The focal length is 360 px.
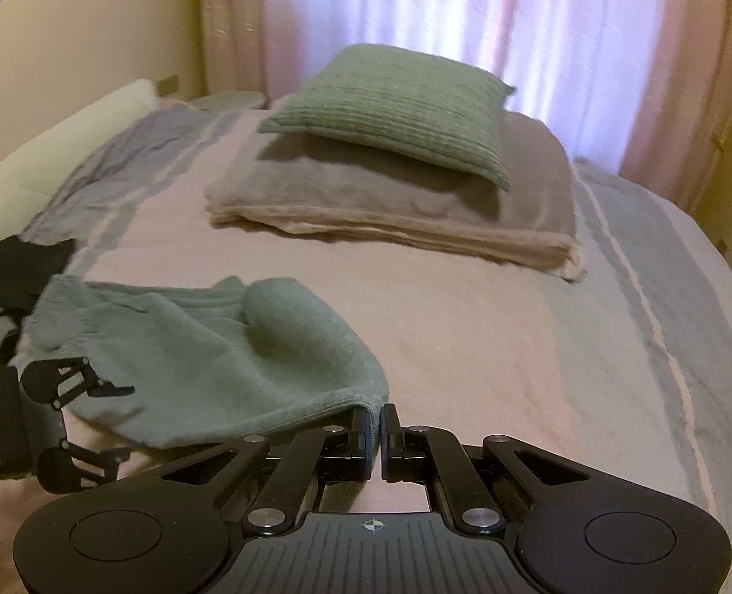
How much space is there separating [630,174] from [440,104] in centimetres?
149.6

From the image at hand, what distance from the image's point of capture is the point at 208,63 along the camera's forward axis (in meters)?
1.447

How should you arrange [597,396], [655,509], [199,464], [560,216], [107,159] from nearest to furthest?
[655,509] < [199,464] < [597,396] < [560,216] < [107,159]

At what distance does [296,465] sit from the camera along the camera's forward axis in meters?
0.074

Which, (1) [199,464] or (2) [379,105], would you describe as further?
(2) [379,105]

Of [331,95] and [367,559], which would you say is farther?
[331,95]

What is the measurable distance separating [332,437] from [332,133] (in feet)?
1.934

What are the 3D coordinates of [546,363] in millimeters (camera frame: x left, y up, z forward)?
(-250, -89, 453)

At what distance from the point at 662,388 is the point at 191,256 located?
2.693 ft

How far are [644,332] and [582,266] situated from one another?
171 mm

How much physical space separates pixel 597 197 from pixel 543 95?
77.2 cm

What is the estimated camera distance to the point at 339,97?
569mm

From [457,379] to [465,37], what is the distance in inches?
57.79

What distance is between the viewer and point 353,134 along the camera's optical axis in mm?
578

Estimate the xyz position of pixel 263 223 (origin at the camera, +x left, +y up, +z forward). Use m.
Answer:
(0.190, 0.138, 0.651)

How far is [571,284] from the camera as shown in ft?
1.895

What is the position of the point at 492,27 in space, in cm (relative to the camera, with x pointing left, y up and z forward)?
(-51.6, 113.6, 114.3)

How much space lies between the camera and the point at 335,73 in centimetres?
60.6

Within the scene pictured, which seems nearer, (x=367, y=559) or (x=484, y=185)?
(x=367, y=559)

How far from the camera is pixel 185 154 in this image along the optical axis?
3.004 feet

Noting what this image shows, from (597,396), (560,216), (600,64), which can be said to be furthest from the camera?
(600,64)

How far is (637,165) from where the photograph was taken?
135.7 cm

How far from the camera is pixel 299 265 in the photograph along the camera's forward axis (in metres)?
0.586
